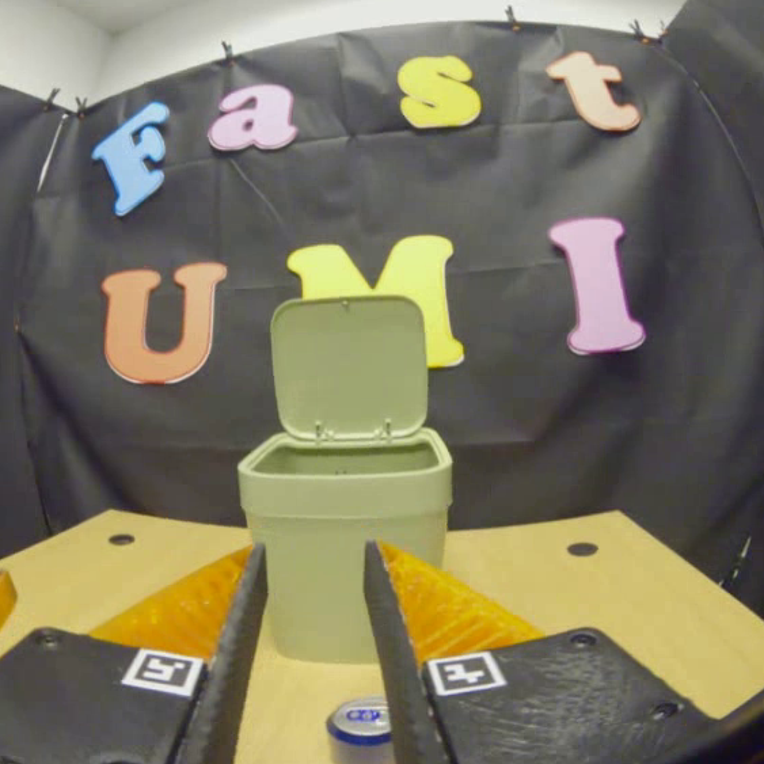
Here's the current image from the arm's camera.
Wider than 400 mm? I mean the lid at (345, 341). -> nope
How distant is the pale green desktop bin at (345, 481) from the lid at (345, 341)? -> That's roughly 226 mm.
Compute the depth of the pale green desktop bin in camera coordinates. -> It's 360 mm away.
What's the distance to the lid at (345, 341) from the camera position? -> The lid at (345, 341) sits about 534 mm away.
